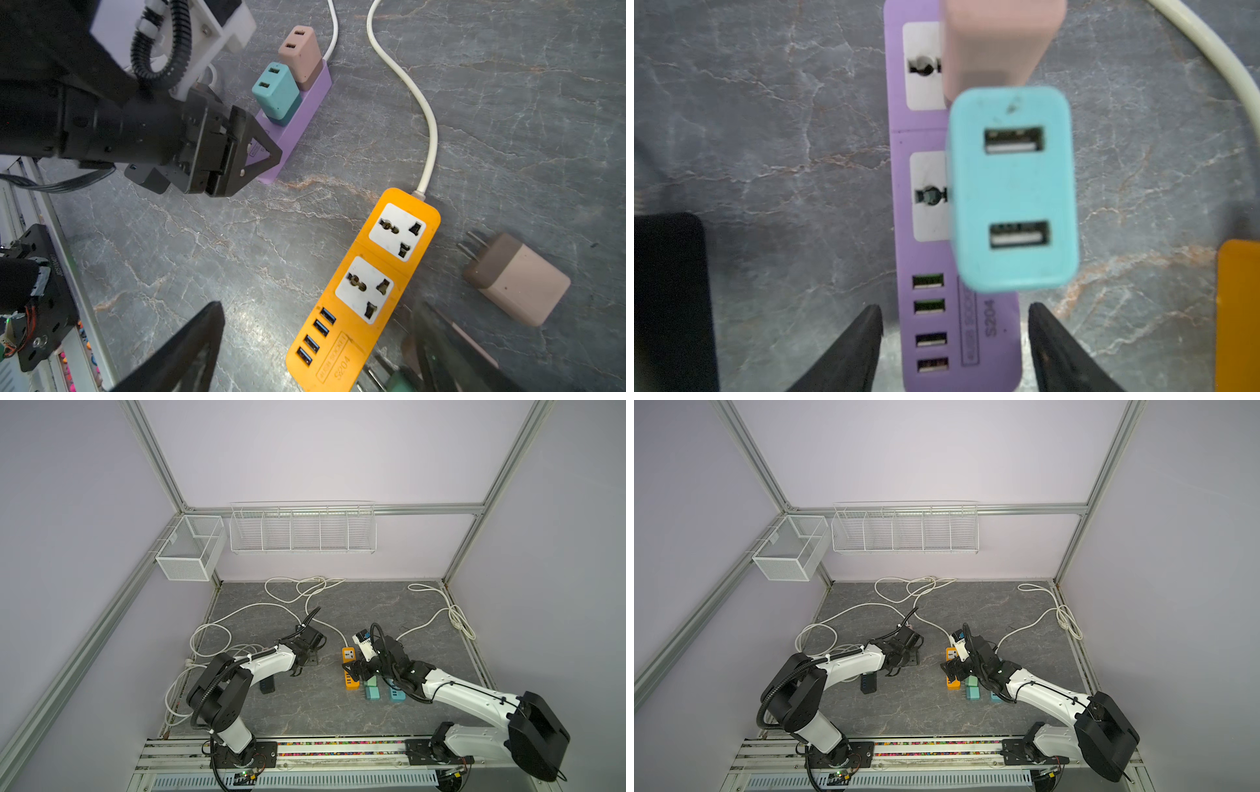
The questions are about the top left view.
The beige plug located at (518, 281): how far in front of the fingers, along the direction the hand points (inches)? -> 1.7 in more.
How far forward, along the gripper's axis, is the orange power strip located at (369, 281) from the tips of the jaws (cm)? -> The orange power strip located at (369, 281): 5.9 cm.
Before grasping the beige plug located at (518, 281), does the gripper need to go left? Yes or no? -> no
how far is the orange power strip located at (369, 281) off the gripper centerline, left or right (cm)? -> Should be 4.3 cm to the right.
